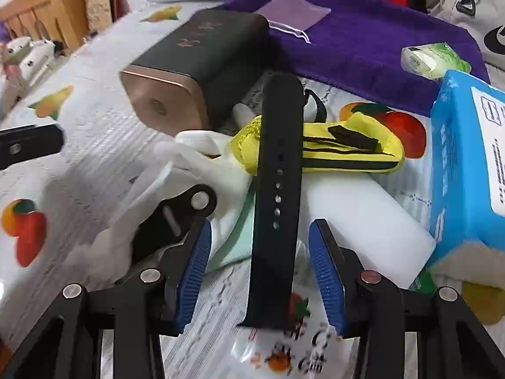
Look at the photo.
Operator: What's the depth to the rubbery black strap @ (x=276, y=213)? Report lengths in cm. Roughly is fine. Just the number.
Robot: 12
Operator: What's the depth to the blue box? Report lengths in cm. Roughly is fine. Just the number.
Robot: 10
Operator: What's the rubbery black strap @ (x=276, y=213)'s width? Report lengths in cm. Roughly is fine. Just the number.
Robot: 2
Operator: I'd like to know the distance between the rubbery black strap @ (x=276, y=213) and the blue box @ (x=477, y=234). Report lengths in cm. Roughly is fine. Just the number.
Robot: 10
